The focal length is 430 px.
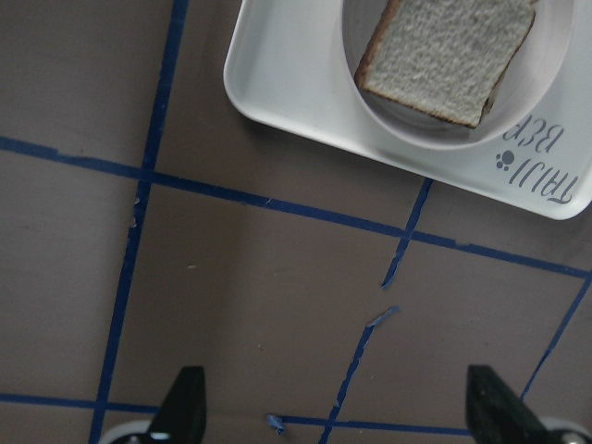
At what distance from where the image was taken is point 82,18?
29.4cm

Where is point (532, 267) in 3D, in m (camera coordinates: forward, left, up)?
(0.459, -0.250, -0.047)

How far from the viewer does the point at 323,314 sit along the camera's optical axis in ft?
1.38

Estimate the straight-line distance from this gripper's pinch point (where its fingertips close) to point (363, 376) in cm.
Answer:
32.4

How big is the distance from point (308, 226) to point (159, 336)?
0.17 meters

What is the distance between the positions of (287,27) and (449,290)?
297 mm

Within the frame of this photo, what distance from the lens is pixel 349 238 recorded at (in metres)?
0.40

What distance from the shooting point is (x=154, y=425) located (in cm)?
11.2

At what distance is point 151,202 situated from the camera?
35.0 cm

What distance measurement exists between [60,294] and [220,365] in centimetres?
15.9

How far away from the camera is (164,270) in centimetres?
37.3

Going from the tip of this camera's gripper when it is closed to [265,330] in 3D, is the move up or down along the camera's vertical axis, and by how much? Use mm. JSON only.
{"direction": "down", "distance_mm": 46}

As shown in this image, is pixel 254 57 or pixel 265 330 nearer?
pixel 254 57

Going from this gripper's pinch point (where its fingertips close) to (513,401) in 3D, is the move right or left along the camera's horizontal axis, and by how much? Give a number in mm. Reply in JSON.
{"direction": "right", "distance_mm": 47}

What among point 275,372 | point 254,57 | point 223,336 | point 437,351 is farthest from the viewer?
point 437,351

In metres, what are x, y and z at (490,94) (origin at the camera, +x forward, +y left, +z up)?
(0.346, -0.155, 0.104)

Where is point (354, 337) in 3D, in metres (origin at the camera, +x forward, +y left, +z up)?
(0.438, -0.057, -0.116)

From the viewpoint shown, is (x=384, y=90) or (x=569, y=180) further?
(x=569, y=180)

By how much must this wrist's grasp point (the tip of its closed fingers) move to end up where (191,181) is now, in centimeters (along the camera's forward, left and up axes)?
(19.0, 10.0, 9.2)

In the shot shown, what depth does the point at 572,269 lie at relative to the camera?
0.47 m

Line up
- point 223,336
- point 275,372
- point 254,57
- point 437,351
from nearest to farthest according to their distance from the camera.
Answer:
1. point 254,57
2. point 223,336
3. point 275,372
4. point 437,351

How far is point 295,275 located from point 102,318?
0.17 metres

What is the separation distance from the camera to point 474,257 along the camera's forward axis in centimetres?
43.5

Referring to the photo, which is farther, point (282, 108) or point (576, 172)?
point (576, 172)

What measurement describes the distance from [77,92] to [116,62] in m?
0.04

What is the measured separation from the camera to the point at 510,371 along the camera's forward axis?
508 mm
